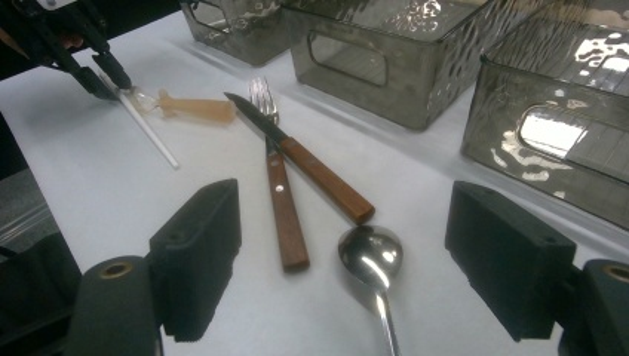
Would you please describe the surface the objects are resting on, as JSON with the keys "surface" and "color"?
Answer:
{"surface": "tabletop", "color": "white"}
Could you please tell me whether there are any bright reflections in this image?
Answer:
Yes, on the bins and spoon.
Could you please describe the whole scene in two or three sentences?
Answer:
Several utensils, including a fork and a knife with wooden handles and a metal spoon, lie on a white tabletop beside translucent grey bins. Dark gripper fingers frame the spoon in the foreground, and another dark gripper at the upper left is near a thin white stick and a tan-handled item.
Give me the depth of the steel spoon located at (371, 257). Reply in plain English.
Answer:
Somewhere near 183 millimetres.
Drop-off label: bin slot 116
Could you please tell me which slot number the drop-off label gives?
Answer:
Slot 116
